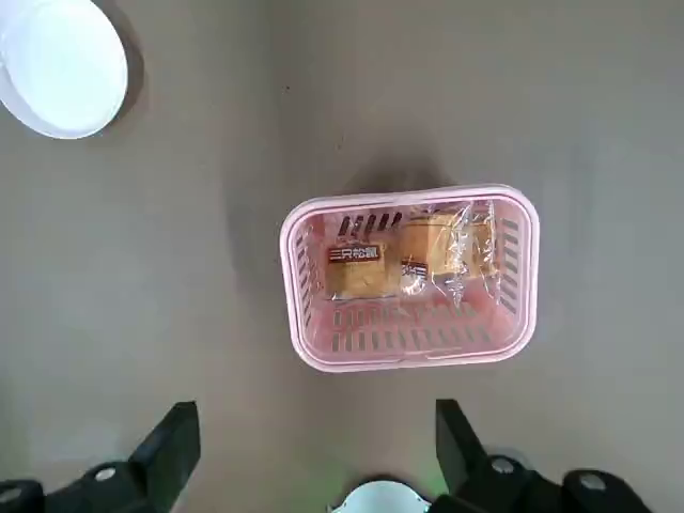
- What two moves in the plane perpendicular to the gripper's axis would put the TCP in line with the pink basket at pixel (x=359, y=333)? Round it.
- 3 cm right, 9 cm down
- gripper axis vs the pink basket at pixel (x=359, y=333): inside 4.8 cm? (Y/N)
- N
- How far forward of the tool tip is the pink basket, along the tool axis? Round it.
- 37 cm
